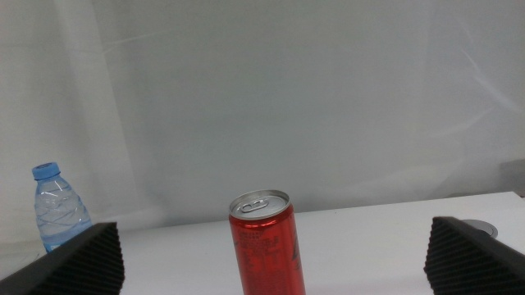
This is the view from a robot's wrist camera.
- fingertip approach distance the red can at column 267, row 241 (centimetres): 14.7
